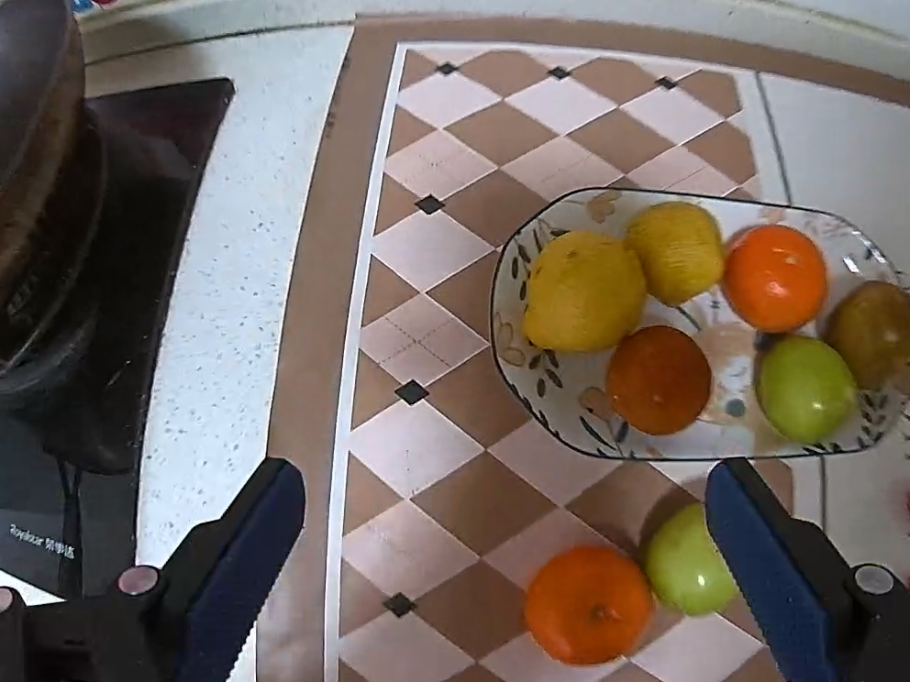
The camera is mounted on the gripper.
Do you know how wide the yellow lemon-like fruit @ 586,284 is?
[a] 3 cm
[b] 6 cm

[b] 6 cm

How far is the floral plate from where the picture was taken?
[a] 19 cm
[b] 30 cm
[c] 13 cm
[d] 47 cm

[b] 30 cm

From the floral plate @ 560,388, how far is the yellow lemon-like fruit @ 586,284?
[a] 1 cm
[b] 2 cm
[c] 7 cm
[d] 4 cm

[c] 7 cm

